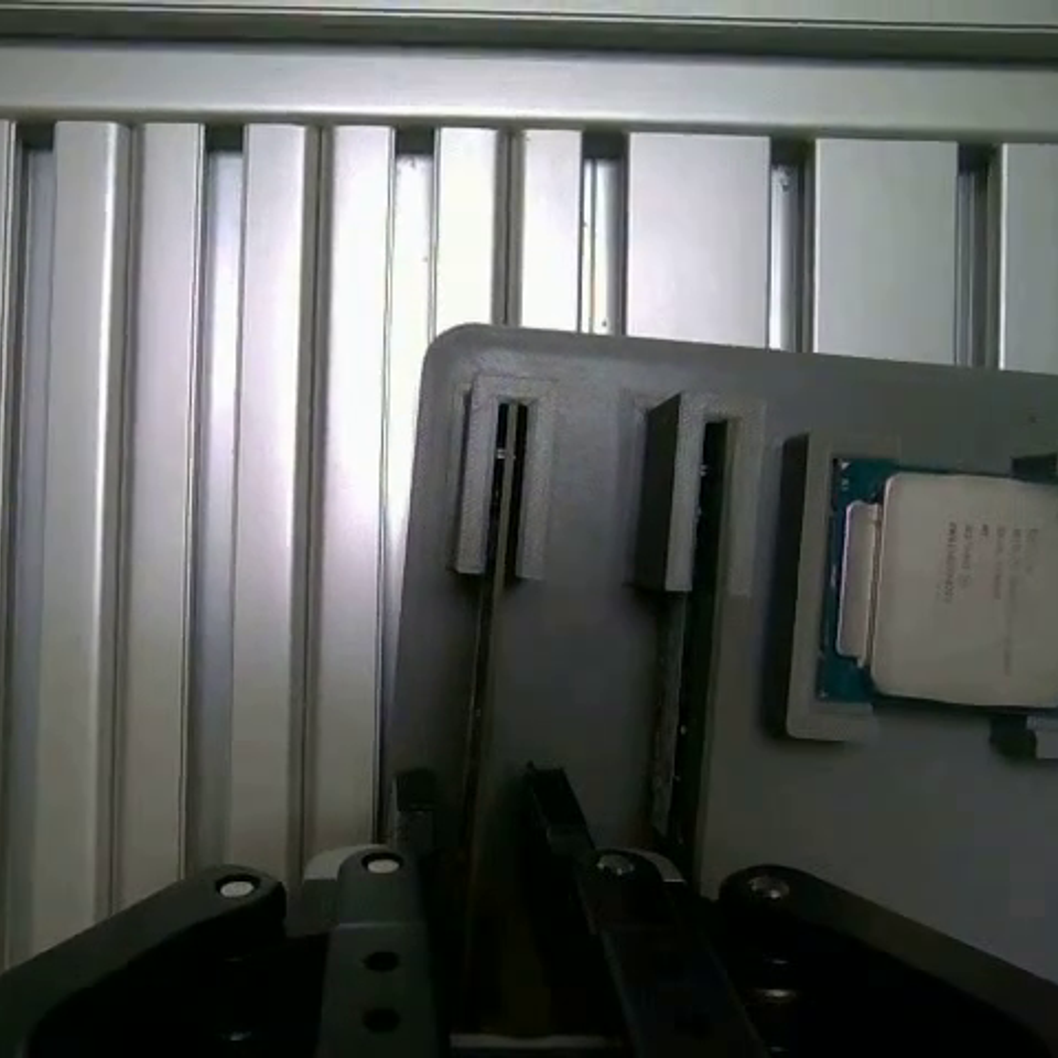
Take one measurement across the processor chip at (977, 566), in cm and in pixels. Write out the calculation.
Physical size ≈ 4.2 cm
Edges: (964, 703), (987, 477)
Size in pixels = √((987 − 964)² + (703 − 477)²) = 227 px
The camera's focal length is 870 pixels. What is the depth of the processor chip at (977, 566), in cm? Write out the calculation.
Depth = focal length × physical size / size in pixels = 870 × 4.2 / 227 = 16.1 cm
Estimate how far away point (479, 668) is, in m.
0.168
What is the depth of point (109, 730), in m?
0.181
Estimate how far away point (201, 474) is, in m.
0.182
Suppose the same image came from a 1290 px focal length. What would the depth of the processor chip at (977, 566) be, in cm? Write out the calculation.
Depth = focal length × physical size / size in pixels = 1290 × 4.2 / 227 = 23.9 cm
